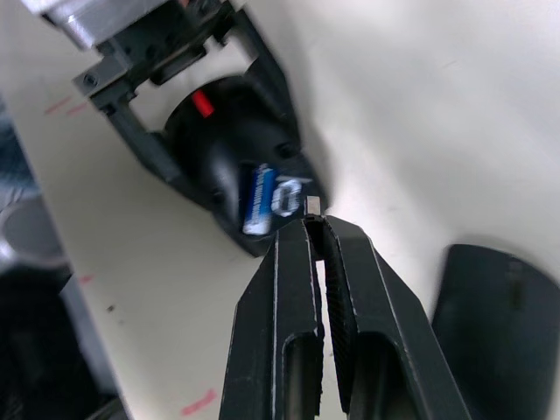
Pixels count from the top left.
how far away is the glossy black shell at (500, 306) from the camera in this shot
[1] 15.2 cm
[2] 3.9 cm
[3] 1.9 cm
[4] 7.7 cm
1
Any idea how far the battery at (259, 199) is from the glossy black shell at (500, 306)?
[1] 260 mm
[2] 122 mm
2
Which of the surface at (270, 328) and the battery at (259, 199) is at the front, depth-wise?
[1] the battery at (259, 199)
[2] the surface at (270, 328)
2
